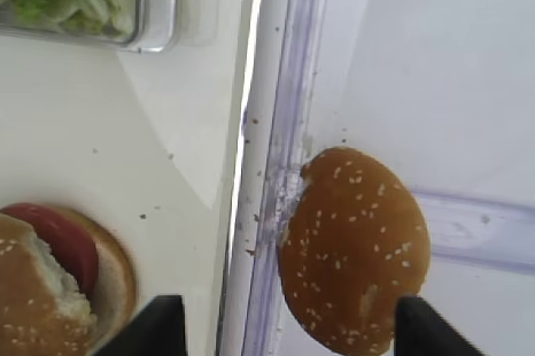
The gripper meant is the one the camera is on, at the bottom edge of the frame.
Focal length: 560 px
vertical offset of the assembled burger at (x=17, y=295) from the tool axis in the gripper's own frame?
down 5.6 centimetres

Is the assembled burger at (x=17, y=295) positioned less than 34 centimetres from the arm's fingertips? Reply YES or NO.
YES

